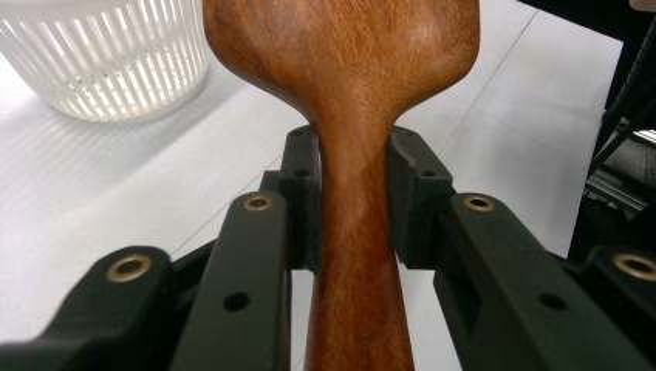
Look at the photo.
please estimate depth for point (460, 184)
9.8 in
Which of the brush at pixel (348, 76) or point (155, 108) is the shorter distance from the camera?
the brush at pixel (348, 76)
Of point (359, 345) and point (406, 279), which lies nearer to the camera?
point (359, 345)
